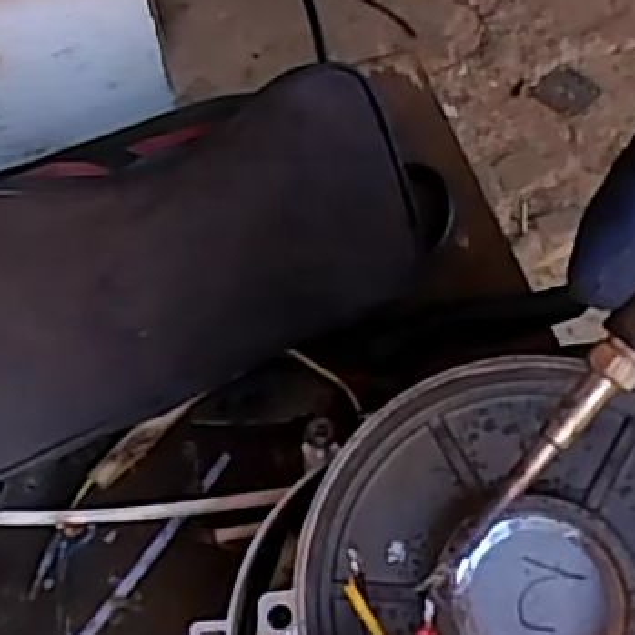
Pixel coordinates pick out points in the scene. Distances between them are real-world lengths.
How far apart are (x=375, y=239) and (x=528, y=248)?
0.96 meters

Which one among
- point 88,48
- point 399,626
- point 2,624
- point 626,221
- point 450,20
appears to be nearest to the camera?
point 626,221

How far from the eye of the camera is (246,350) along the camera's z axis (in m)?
0.44

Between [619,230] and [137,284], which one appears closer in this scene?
[619,230]

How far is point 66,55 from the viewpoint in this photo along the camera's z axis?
0.52m

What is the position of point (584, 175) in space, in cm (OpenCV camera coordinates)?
(37.7, -20.1, 143.5)

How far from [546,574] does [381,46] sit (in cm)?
131.7

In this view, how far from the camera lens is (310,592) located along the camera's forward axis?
29.5 centimetres

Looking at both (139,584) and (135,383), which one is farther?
(139,584)

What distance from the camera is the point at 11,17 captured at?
0.49 metres

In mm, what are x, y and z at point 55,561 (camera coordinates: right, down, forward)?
(-116, 107, 451)

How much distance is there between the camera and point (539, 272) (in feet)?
4.65

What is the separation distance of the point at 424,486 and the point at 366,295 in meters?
0.17

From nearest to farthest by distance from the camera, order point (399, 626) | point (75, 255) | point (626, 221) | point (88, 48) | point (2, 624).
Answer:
1. point (626, 221)
2. point (399, 626)
3. point (75, 255)
4. point (2, 624)
5. point (88, 48)

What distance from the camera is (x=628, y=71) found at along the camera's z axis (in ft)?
5.00

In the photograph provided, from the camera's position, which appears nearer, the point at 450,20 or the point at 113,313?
the point at 113,313

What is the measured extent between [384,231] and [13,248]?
6.76 inches

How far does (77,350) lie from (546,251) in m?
1.08

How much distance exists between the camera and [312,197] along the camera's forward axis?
1.468 feet

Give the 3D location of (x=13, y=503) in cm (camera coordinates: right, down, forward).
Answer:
(-13.2, 8.0, 44.0)

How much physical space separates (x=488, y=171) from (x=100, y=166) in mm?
1058

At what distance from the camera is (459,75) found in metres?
1.52

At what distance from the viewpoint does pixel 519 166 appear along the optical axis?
4.694 ft
